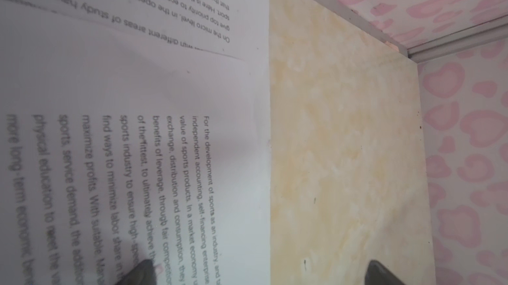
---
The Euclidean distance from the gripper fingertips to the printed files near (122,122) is 8.1 centimetres.
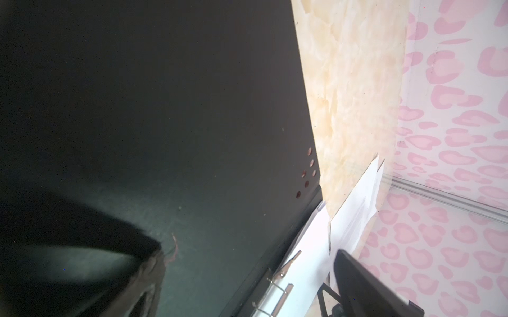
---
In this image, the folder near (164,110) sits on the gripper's left.
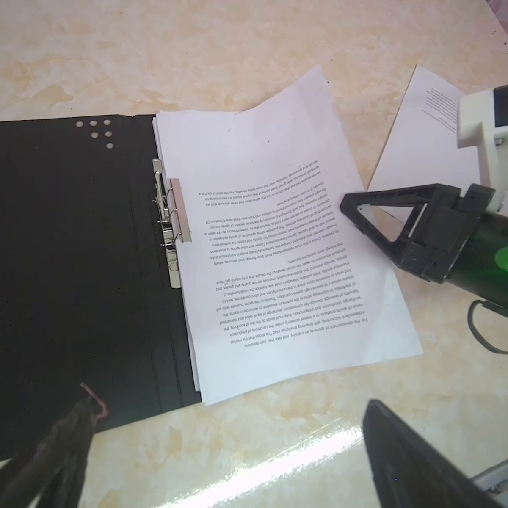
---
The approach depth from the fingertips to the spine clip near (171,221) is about 23.0 centimetres.
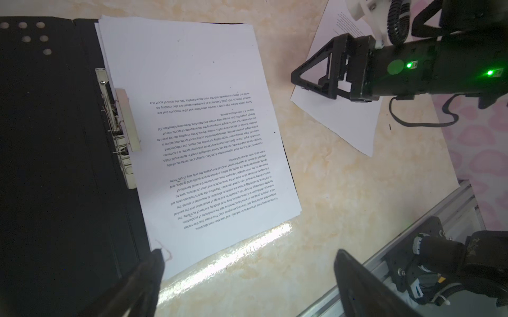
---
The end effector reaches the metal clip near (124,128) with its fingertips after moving 14.5 centimetres to the left, 2.3 centimetres up and 14.3 centimetres forward.
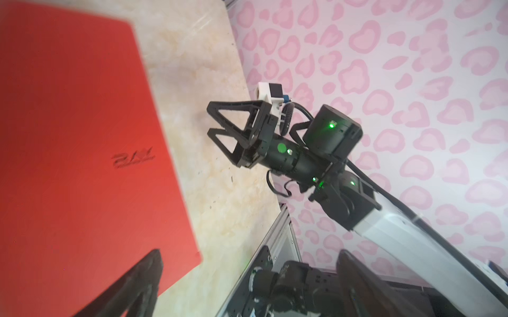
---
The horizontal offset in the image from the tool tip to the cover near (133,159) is 11.3 centimetres to the left.
